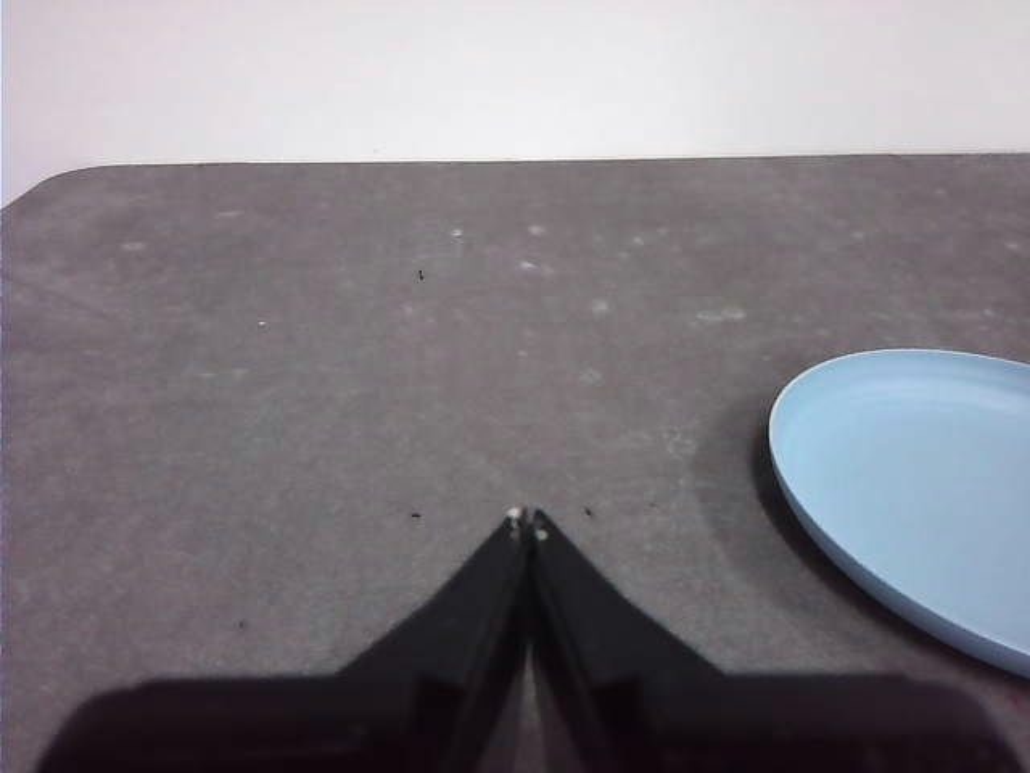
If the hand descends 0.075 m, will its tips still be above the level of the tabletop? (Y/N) Y
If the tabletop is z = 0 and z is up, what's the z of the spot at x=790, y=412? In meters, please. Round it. 0.02
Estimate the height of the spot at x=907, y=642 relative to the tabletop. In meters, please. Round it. 0.00
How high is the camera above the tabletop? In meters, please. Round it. 0.21
